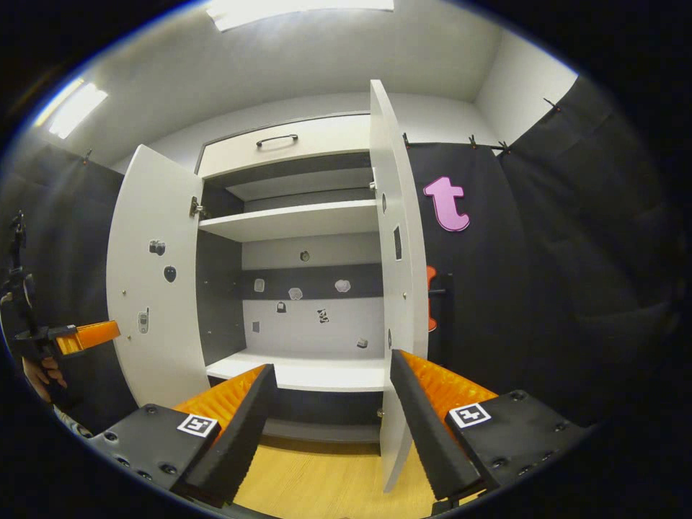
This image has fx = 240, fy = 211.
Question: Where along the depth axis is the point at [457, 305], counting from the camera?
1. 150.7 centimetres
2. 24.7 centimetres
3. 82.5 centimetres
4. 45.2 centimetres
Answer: 3

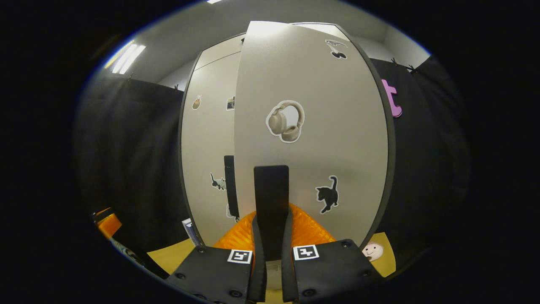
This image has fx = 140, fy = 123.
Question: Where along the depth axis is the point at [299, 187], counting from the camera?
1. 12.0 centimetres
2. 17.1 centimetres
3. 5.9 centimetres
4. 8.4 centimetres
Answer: 2

